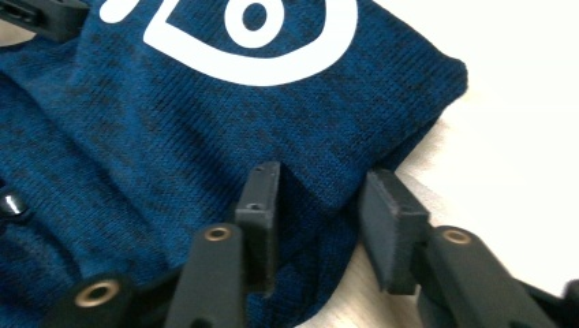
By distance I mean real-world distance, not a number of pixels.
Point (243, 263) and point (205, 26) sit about 8.5 cm from each other.
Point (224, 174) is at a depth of 9.9 cm.
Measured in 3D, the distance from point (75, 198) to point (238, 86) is 8.8 cm.
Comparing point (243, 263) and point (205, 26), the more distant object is point (205, 26).
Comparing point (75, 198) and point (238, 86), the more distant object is point (75, 198).
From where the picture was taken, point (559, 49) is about 11.2 cm away.
